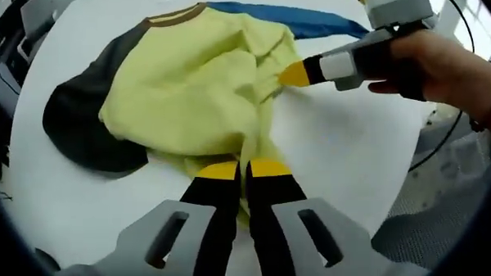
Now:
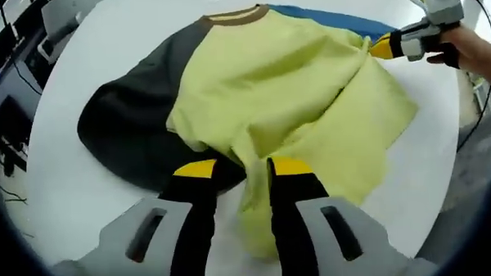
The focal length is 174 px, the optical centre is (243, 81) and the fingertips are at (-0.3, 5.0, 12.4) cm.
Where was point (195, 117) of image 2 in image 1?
[117, 110]
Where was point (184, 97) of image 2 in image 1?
[113, 94]
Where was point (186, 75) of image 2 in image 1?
[119, 75]
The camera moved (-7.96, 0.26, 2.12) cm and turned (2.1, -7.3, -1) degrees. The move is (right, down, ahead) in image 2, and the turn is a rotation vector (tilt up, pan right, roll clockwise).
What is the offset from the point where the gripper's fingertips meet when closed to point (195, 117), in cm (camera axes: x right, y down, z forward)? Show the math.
In image 1: (117, 110)
Lens distortion: too large to triangulate
Depth ≈ 15.2 cm
Right of the camera = (x - centre x) · depth / focal length = (195 - 243) · 15.2 / 174 = -4.2 cm
Down from the camera = (y - centre y) · depth / focal length = (117 - 81) · 15.2 / 174 = 3.1 cm
From the fingertips = (right, down, depth) - fingertips = (-4.2, 3.1, 15.2) - (-0.3, 5.0, 12.4) = (-3.9, -1.9, 2.8) cm
Would the fingertips close on that exact spot? no
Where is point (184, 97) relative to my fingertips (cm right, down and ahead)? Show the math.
In image 1: (113, 94)
Lens distortion: too large to triangulate
Depth ≈ 17.2 cm
Right of the camera ≈ -6.1 cm
Down from the camera ≈ 1.7 cm
From the fingertips = (right, down, depth) - fingertips = (-6.1, 1.7, 17.2) - (-0.3, 5.0, 12.4) = (-5.8, -3.3, 4.8) cm
Would the fingertips close on that exact spot? no
